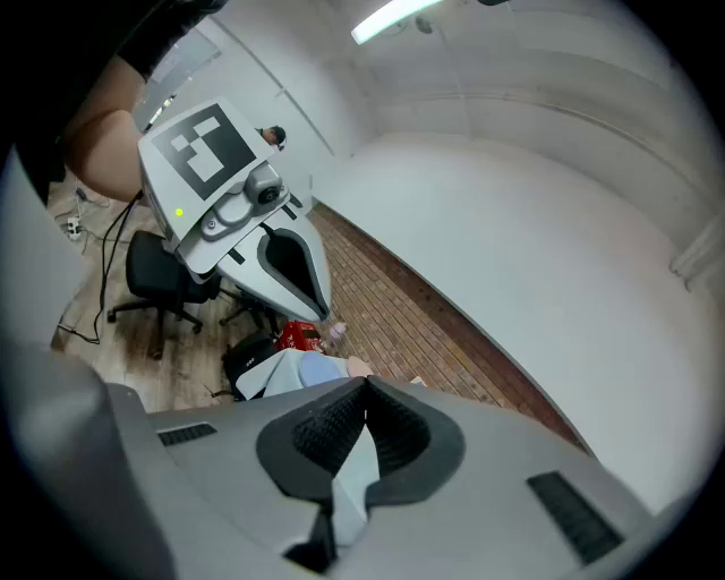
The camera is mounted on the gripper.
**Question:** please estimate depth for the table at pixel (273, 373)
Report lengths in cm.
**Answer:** It's about 68.4 centimetres away.

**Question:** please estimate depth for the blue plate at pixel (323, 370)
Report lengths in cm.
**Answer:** It's about 75.9 centimetres away.

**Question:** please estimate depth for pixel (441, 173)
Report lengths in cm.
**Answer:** It's about 139.0 centimetres away.

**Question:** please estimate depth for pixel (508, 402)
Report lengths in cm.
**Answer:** It's about 65.9 centimetres away.

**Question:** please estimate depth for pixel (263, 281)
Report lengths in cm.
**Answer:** It's about 12.2 centimetres away.

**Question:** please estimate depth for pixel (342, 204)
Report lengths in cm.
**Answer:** It's about 197.4 centimetres away.

